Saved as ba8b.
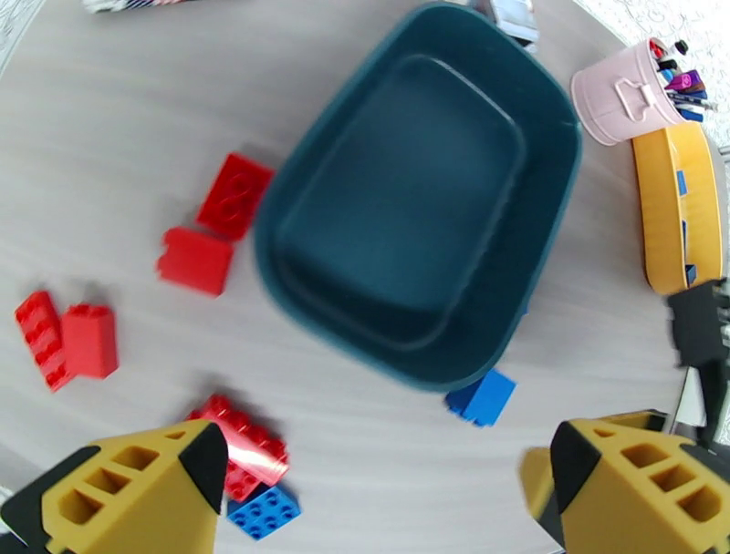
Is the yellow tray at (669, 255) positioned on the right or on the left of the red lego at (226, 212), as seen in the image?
Right
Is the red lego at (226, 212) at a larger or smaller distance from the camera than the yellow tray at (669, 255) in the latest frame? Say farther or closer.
Closer
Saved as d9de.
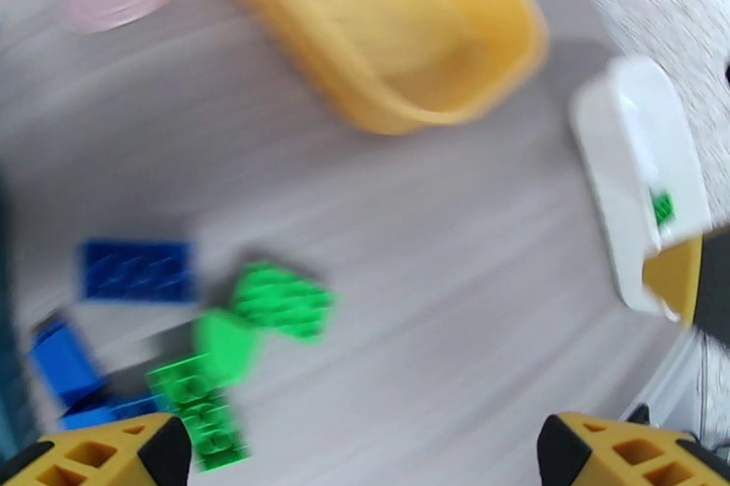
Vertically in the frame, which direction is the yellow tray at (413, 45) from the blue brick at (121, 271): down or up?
Up
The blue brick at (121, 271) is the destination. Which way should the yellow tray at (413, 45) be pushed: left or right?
Left
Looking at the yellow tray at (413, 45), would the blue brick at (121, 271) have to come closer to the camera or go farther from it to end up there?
Farther
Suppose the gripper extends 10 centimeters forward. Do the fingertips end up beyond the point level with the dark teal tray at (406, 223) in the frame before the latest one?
No
